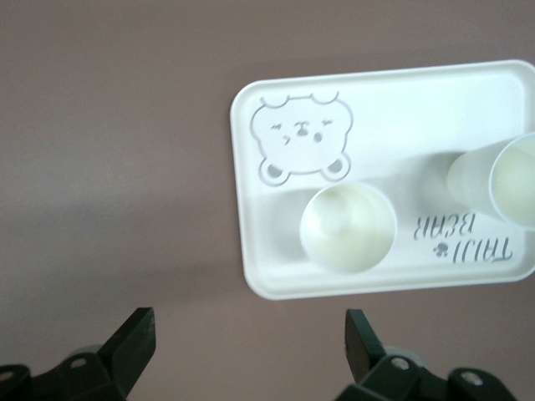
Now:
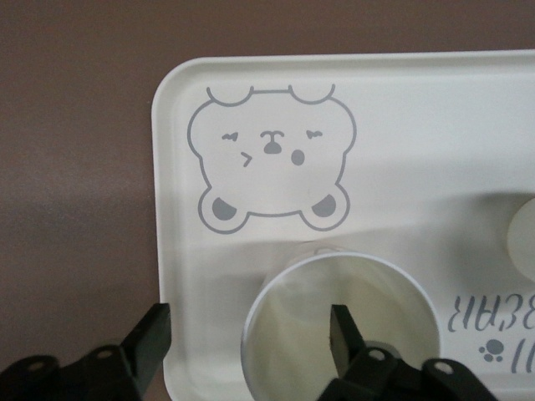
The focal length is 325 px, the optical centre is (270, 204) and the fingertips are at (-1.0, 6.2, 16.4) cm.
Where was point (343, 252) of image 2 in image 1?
[347, 186]
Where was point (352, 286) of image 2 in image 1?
[353, 212]
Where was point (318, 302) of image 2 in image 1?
[333, 223]
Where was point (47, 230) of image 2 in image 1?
[167, 191]
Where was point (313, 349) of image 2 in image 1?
[333, 248]
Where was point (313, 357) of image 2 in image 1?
[334, 251]
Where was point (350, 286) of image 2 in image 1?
[352, 212]
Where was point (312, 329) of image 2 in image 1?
[331, 239]
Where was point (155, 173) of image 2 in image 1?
[233, 151]
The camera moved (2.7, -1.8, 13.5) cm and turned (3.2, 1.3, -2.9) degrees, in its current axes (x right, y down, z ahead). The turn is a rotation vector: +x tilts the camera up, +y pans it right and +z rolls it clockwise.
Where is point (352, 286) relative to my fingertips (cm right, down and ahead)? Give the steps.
In image 1: (353, 212)
Lens distortion: small
Corrected for the turn = (353, 212) rotated by (-3.2, -1.3, 2.9) degrees = (344, 234)
Shift in y = 234 - 286 = -52 px
Pixels from centre = 234 - 204 = 30 px
Depth = (focal length * move down - pixels from centre * move ahead) / shift = (325 * (-1.8) - 30 * 13.5) / (-52) = (-585 - 405) / (-52) = -990 / (-52) = 19.0 cm
Right of the camera = (x - centre x) * depth / focal length = (352 - 270) * 19.0 / 325 = 4.8 cm
Down from the camera = (y - centre y) * depth / focal length = (286 - 204) * 19.0 / 325 = 4.8 cm
Offset = (right, down, depth) - fingertips = (4.8, 4.8, 19.0) - (-1.0, 6.2, 16.4) = (5.8, -1.4, 2.6) cm
Between the fingers? no
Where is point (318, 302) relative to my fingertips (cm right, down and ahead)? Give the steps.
In image 1: (333, 223)
Lens distortion: small
Corrected for the turn = (333, 223) rotated by (-3.2, -1.3, 2.9) degrees = (324, 244)
Shift in y = 244 - 302 = -58 px
Pixels from centre = 244 - 204 = 40 px
Depth = (focal length * move down - pixels from centre * move ahead) / shift = (325 * (-1.8) - 40 * 13.5) / (-58) = (-585 - 540) / (-58) = -1125 / (-58) = 19.4 cm
Right of the camera = (x - centre x) * depth / focal length = (318 - 270) * 19.4 / 325 = 2.9 cm
Down from the camera = (y - centre y) * depth / focal length = (302 - 204) * 19.4 / 325 = 5.8 cm
Offset = (right, down, depth) - fingertips = (2.9, 5.8, 19.4) - (-1.0, 6.2, 16.4) = (3.9, -0.4, 3.0) cm
Between the fingers? no
